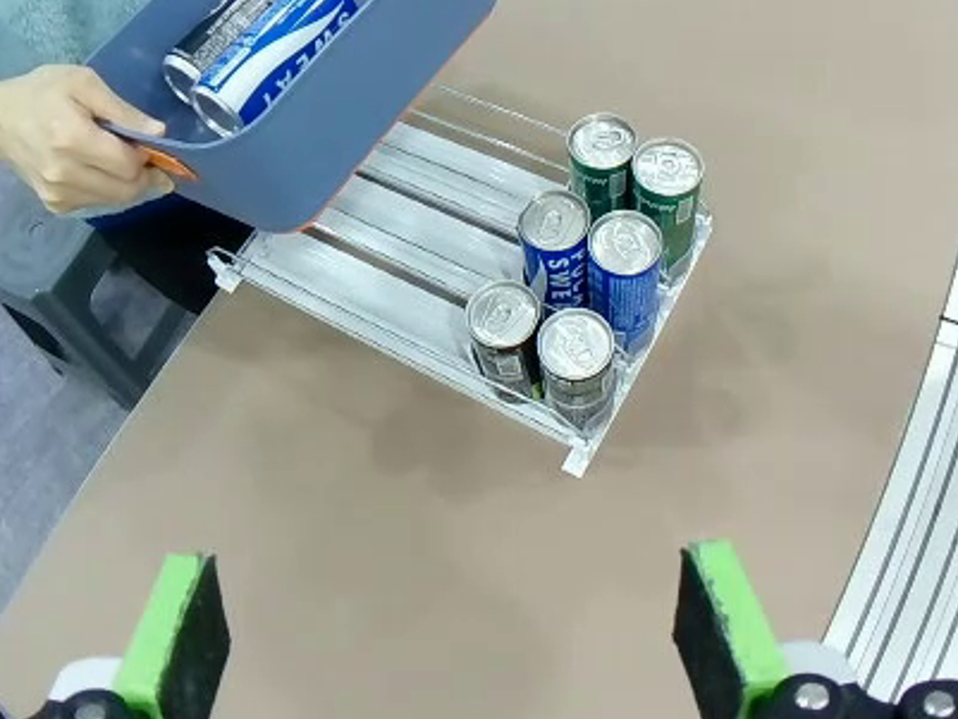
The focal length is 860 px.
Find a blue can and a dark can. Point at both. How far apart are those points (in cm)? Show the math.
Blue can: at (627, 242), depth ≈ 57.8 cm
Dark can: at (500, 311), depth ≈ 58.8 cm
Difference across the image ≈ 9.9 cm
Depth difference = 58.8 − 57.8 = 1.0 cm
Total distance = √(difference across the image² + depth difference²) = √(9.9² + 1.0²) = 10.0 cm
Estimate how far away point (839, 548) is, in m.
0.590
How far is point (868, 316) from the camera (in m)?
0.673
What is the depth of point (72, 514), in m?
0.696
